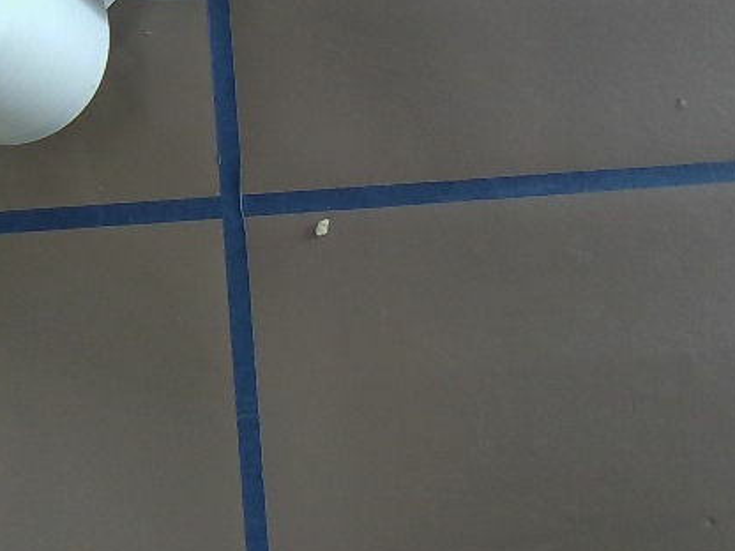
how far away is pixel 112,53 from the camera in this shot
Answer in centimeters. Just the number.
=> 35.0
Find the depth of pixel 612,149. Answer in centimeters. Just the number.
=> 37.5
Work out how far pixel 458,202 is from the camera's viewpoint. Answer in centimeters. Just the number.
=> 36.8
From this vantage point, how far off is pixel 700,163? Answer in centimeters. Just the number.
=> 37.9
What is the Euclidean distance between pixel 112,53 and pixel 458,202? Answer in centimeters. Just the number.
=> 16.5
